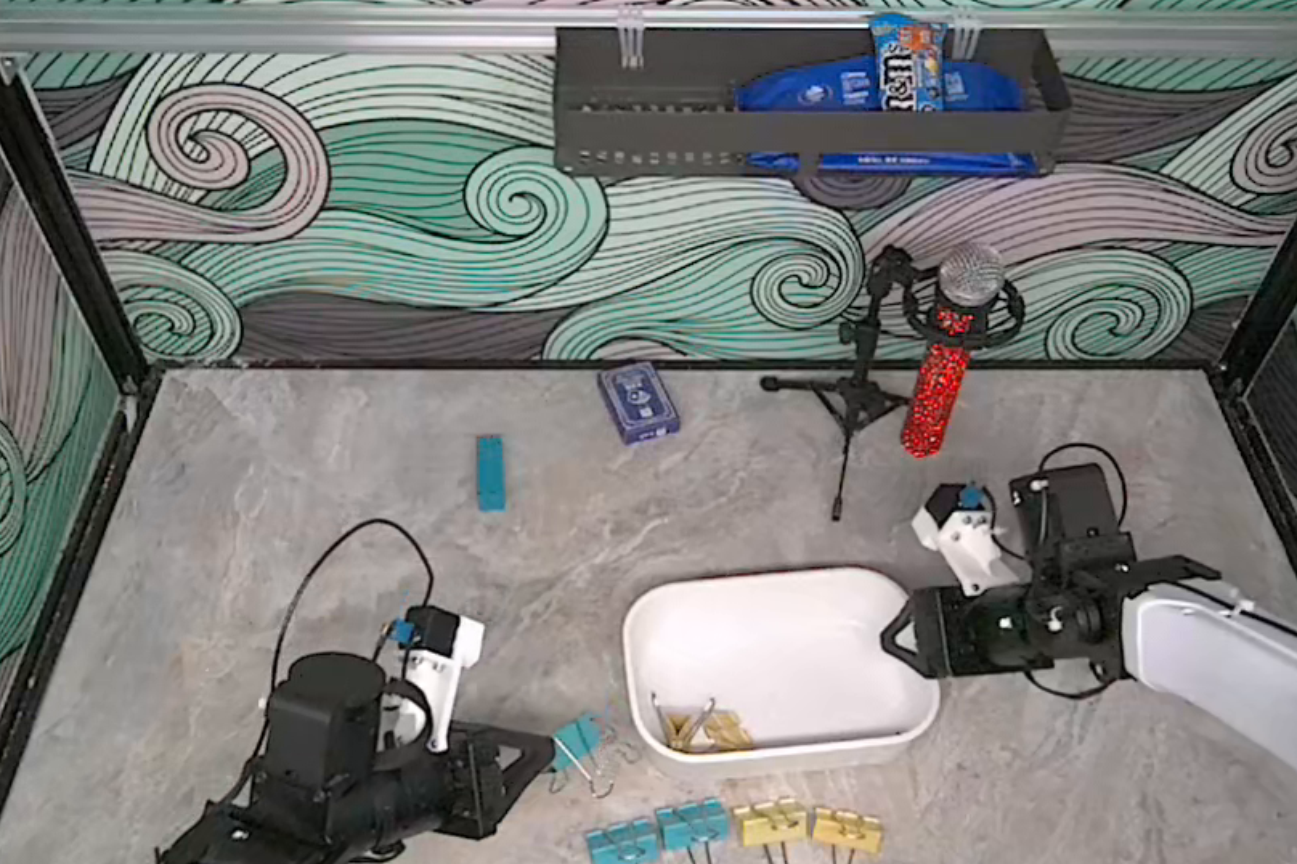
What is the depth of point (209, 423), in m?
1.189
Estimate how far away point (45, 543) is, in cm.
111.3
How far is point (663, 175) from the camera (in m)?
1.098
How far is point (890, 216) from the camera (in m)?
1.145
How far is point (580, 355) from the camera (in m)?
1.271
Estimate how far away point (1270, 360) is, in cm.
123.3
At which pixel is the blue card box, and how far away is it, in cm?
(642, 407), 118.0 cm
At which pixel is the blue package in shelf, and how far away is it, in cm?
(851, 82), 93.8 cm
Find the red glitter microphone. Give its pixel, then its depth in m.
(975, 273), 0.922 m
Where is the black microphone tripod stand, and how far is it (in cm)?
(890, 296), 102.5 cm
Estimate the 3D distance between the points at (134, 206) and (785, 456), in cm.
68.1
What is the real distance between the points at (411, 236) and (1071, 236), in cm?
65.6
